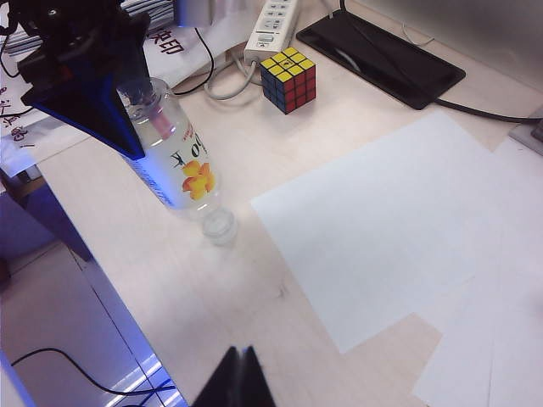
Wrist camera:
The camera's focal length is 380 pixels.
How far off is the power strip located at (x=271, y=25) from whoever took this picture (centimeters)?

The power strip located at (x=271, y=25) sits about 62.4 centimeters away.

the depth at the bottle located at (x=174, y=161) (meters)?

Around 0.337 meters.

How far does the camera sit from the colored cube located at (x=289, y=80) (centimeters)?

Roughly 52.4 centimeters from the viewpoint.

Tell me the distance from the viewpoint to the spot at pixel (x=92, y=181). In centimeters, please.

Around 52.7 centimeters.

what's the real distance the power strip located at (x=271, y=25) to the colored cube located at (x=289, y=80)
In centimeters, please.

Somewhere around 15.7 centimeters.

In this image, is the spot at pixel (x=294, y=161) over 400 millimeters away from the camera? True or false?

True

